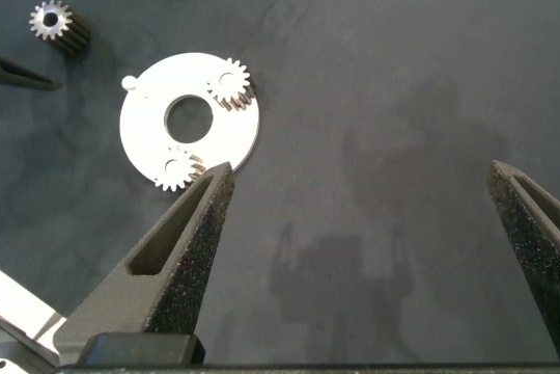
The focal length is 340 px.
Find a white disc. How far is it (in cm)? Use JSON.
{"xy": [175, 79], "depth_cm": 33.9}
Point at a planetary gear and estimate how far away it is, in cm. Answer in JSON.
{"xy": [60, 27], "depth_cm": 32.5}
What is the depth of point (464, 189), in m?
0.322
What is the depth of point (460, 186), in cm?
32.2
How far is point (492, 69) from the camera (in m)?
0.336
